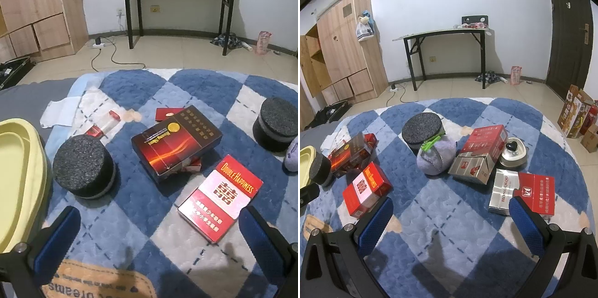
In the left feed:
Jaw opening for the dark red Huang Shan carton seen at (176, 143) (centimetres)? 5.8 cm
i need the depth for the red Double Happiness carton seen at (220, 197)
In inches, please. 7.5 in
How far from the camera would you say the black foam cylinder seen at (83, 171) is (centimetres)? 18.5 cm
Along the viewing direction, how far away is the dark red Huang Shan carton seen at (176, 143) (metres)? 0.199 m
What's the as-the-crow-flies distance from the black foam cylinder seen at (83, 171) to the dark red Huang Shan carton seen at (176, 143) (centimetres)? 10.3 cm
